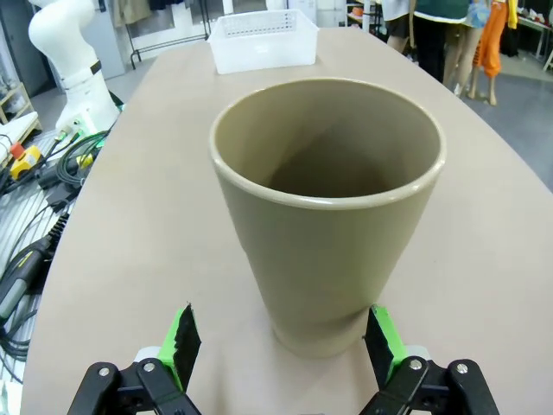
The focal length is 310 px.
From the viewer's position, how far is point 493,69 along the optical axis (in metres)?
1.958

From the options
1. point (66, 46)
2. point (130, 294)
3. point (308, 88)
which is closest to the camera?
point (308, 88)

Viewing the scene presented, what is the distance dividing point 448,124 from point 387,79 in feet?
0.549

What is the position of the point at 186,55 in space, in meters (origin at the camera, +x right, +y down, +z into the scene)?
(-0.237, -0.403, 0.694)

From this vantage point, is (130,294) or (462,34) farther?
(462,34)

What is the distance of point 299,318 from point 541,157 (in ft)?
8.204

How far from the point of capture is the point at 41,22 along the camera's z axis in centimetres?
43.1

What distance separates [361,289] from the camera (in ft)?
0.397

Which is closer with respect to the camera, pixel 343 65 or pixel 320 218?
pixel 320 218

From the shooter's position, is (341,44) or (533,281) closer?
(533,281)

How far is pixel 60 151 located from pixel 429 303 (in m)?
0.812

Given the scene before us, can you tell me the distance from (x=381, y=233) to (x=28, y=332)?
21.10 inches

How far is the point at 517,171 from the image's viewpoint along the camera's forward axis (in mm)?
319

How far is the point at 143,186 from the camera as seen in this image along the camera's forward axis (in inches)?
13.50

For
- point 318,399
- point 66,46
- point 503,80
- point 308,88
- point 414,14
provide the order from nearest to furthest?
point 308,88
point 318,399
point 66,46
point 414,14
point 503,80

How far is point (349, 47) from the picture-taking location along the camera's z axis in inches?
25.26

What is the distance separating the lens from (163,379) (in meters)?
0.085

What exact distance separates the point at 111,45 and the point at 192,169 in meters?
3.666

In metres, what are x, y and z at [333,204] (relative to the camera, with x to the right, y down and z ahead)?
(0.013, -0.003, 0.078)

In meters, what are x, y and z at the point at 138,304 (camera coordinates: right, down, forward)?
(-0.118, 0.074, 0.237)

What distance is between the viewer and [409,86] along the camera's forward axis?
0.484m

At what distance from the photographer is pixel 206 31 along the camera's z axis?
3321 millimetres
